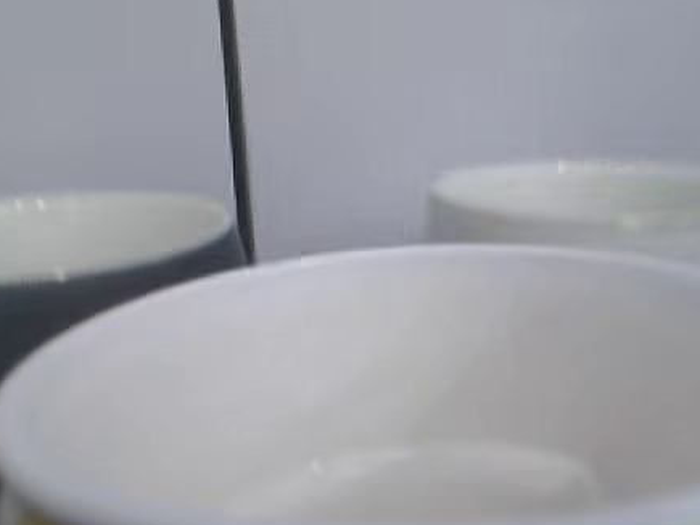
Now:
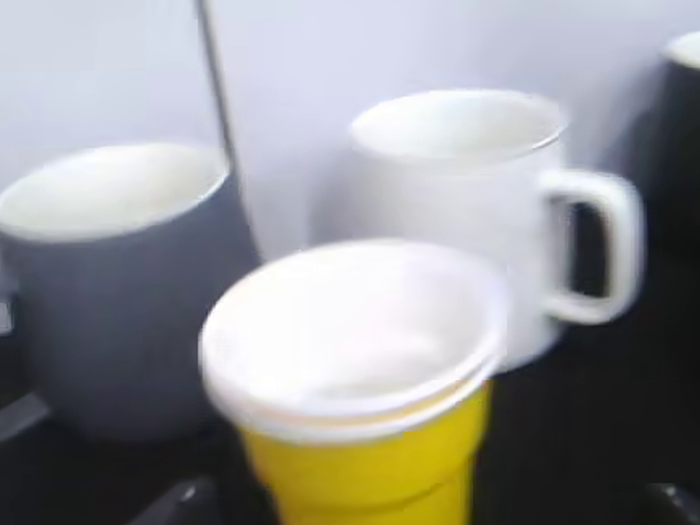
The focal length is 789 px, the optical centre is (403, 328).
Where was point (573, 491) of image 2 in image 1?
out of view
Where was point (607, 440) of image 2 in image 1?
out of view
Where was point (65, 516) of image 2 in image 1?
out of view
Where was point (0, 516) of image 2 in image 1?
out of view
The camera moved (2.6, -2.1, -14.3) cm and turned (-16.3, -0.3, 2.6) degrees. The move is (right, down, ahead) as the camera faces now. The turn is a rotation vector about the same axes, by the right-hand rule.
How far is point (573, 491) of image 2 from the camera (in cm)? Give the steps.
In image 1: out of view, so can't triangulate
Depth ≈ 28.7 cm
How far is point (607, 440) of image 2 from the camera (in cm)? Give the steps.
In image 1: out of view, so can't triangulate
Depth ≈ 30.7 cm
